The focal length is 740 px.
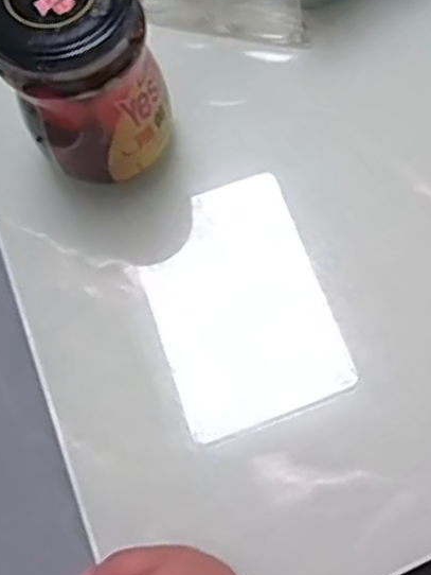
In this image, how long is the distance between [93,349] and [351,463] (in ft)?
0.579

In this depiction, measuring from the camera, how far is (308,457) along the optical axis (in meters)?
0.463

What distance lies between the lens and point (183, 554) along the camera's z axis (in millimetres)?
425

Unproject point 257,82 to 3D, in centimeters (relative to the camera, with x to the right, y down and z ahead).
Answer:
(3.1, -15.1, 53.3)

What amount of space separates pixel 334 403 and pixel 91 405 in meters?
0.152

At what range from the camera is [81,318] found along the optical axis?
49.6 cm

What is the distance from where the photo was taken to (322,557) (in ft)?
1.462

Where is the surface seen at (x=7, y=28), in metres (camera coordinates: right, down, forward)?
(-0.104, -0.131, 0.378)

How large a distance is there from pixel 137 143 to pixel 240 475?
8.40 inches

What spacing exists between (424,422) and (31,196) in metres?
0.300

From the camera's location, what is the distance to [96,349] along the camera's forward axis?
1.608ft

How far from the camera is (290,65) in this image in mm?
534

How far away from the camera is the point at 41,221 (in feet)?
1.689

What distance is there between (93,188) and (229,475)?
0.209 meters

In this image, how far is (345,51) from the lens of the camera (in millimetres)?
547

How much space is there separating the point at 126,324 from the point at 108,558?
138 mm

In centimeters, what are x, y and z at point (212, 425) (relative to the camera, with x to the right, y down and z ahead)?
(-0.1, 8.5, 47.4)

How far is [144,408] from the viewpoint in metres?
0.478
